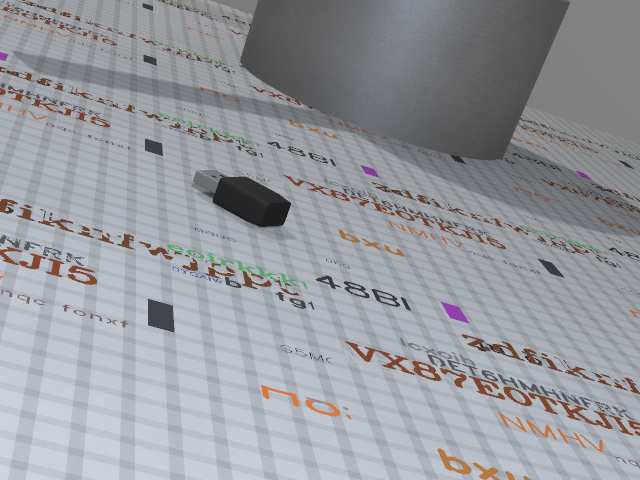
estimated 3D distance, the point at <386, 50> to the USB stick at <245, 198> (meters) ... 0.251
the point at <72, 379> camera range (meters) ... 0.290
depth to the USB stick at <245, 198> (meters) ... 0.452
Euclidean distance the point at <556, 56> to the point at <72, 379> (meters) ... 3.722
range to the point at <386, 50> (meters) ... 0.680
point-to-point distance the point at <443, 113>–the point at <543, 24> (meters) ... 0.075
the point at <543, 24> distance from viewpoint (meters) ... 0.707
